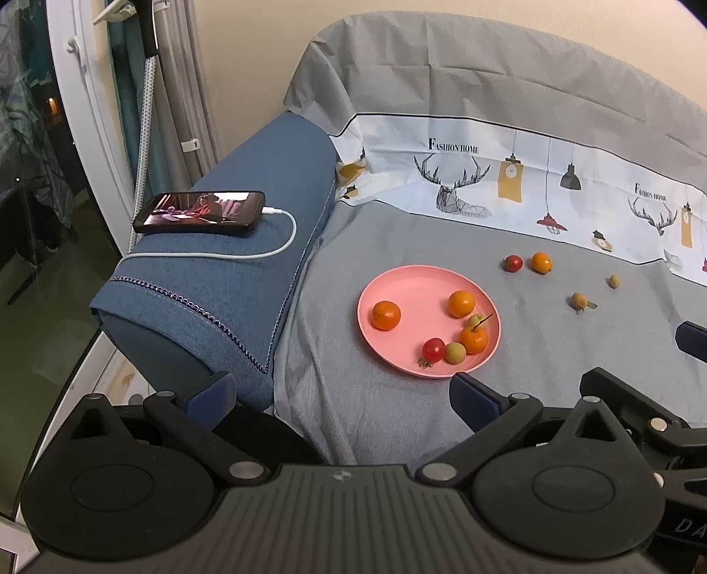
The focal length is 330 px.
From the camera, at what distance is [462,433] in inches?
13.26

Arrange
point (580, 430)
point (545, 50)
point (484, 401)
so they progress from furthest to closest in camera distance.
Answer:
point (545, 50) → point (484, 401) → point (580, 430)

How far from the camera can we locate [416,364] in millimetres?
400

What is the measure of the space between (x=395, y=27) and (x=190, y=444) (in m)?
0.837

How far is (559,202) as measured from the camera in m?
0.656

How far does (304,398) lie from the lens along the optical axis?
35.9cm

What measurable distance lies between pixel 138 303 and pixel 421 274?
15.45 inches

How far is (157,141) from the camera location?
699mm

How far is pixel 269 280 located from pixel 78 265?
1.119 m

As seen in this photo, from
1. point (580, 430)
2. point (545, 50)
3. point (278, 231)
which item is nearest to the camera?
point (580, 430)

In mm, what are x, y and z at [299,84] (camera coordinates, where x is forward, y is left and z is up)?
(670, 109, 511)

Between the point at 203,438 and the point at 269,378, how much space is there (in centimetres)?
29.4

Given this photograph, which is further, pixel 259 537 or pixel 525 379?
pixel 525 379

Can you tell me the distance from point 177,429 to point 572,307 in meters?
0.581

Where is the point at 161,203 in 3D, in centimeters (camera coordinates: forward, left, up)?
(36.4, 23.6, 11.9)

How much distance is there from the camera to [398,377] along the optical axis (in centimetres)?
39.0

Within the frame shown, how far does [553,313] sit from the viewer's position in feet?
1.498

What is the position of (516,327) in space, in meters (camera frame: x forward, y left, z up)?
(0.442, -0.255, -0.047)

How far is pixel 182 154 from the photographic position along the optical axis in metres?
0.768

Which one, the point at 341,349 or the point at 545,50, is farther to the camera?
the point at 545,50

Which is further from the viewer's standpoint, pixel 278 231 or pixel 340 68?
pixel 340 68

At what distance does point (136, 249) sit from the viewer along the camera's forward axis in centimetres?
32.2

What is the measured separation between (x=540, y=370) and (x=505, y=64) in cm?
67.0
